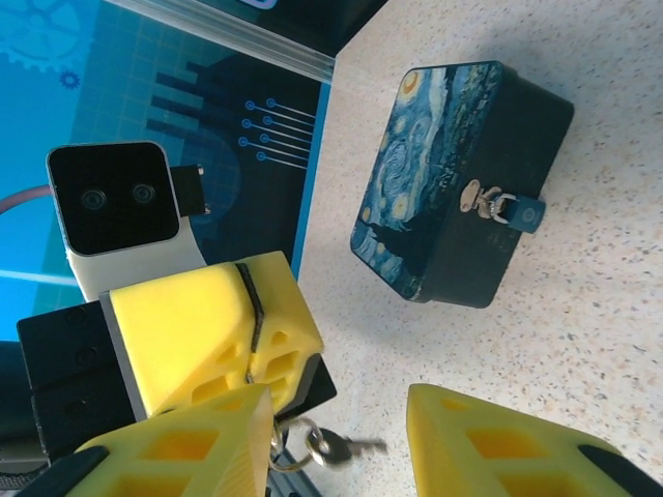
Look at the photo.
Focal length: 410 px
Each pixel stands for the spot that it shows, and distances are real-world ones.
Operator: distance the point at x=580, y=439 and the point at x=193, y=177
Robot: Approximately 6.6 inches
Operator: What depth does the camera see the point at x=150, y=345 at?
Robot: Approximately 3.7 inches
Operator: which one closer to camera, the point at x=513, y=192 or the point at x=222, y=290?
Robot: The point at x=222, y=290
